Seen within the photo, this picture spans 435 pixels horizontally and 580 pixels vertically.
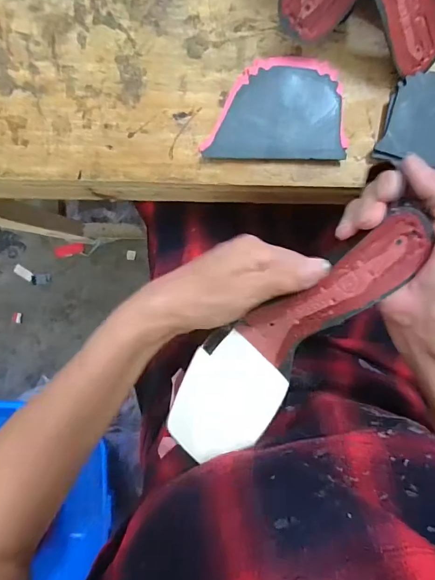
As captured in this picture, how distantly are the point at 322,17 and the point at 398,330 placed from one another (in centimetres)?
27.1

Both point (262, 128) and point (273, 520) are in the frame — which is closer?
point (273, 520)

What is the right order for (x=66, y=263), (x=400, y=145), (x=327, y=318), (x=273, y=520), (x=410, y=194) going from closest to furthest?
(x=273, y=520) → (x=410, y=194) → (x=327, y=318) → (x=400, y=145) → (x=66, y=263)

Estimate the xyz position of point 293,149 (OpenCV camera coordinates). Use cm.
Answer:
(7.1, -13.1, 34.0)

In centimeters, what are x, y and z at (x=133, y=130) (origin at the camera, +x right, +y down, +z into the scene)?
(-7.8, -15.1, 35.9)

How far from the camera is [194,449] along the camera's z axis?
0.928 feet

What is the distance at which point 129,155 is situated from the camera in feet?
1.187

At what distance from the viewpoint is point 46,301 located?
106.8 centimetres

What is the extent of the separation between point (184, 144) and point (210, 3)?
0.133m

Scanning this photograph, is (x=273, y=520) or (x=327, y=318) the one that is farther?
(x=327, y=318)

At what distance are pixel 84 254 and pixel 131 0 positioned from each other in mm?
772

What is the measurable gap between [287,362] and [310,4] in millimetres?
300

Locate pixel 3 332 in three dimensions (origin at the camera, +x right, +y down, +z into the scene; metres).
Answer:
(-0.585, 0.116, 1.071)

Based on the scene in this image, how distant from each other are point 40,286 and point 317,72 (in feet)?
3.121

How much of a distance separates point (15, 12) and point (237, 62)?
213 mm

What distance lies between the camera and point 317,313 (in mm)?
274

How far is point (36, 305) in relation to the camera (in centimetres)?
106.9

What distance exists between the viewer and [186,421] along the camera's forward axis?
28.4 centimetres

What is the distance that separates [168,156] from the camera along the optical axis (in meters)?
0.358

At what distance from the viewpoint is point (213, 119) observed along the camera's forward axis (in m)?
0.354

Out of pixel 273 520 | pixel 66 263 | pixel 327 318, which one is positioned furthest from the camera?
pixel 66 263

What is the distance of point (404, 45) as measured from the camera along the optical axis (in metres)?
0.315

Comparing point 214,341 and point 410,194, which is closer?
point 410,194
